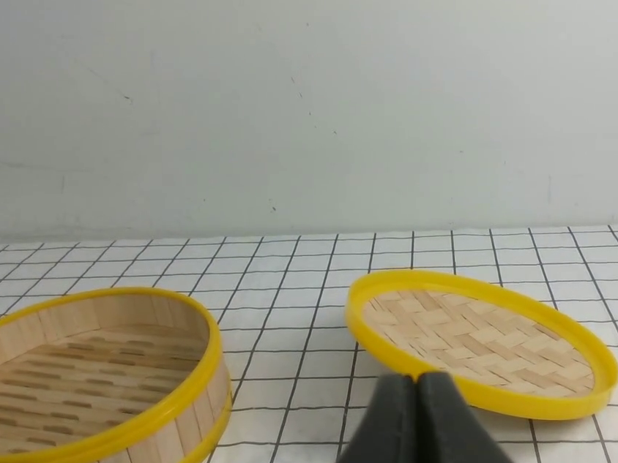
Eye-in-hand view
Pixel 314,404 and pixel 447,434: which one is nearer to the camera? pixel 447,434
Pixel 173,273 and pixel 532,11: which one is nearer to the camera? pixel 532,11
Pixel 372,74 and pixel 268,454: which one is nearer to the camera? pixel 268,454
Compute the depth of pixel 558,269 in camera coordinates. A rough figure will do. 69 cm
distance from pixel 372,74 to pixel 532,11? A rough figure will do. 18 cm
